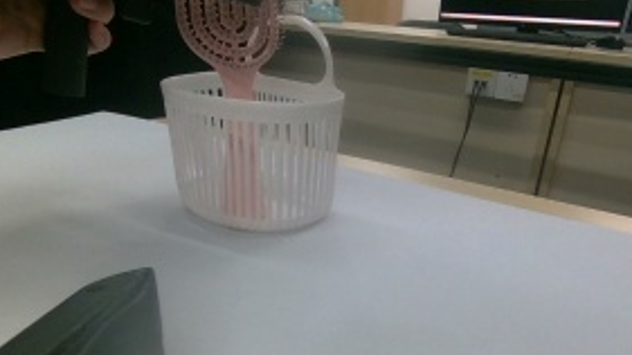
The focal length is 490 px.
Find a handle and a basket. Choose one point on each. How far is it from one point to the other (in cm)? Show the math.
Handle: pixel (66, 25), depth ≈ 29.4 cm
Basket: pixel (255, 144), depth ≈ 31.5 cm
Offset across the image ≈ 13.0 cm
Depth offset = 31.5 - 29.4 = 2.1 cm
Total distance = sqrt(offset across the image^2 + depth offset^2) = sqrt(13.0^2 + 2.1^2) = 13.2 cm
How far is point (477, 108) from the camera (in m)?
1.47
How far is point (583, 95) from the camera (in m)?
1.36
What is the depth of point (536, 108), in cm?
141.0
